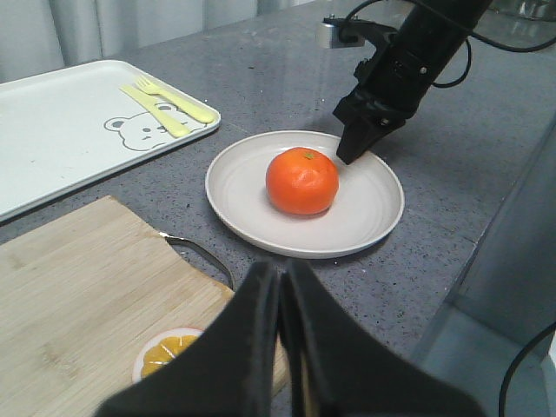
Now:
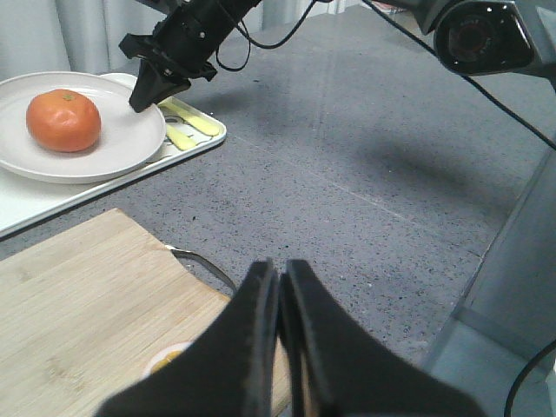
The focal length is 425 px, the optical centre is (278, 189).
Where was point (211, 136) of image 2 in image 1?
[205, 124]
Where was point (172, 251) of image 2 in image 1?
[166, 238]
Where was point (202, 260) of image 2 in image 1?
[197, 247]
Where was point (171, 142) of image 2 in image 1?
[165, 130]
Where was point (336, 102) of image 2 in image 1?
[332, 88]
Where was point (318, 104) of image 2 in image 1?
[313, 91]
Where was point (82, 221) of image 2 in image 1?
[75, 208]
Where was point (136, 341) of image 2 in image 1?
[130, 328]
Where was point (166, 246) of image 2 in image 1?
[160, 233]
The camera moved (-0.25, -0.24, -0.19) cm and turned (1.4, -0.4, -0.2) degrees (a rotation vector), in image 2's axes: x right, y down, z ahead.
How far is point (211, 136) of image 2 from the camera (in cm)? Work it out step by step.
In image 1: (205, 124)
Lens distortion: small
Corrected for the turn = (205, 124) rotated by (-1.4, 0.4, 0.2) degrees = (209, 134)
Shift in x = 209 − 211 = -2 px, too small to triangulate
Depth by eye ≈ 56.1 cm
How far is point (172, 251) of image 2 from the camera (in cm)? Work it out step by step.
In image 1: (166, 238)
Lens distortion: small
Corrected for the turn = (166, 238) rotated by (-1.4, 0.4, 0.2) degrees = (169, 248)
Shift in x = 169 − 172 = -3 px, too small to triangulate
Depth by eye ≈ 38.8 cm
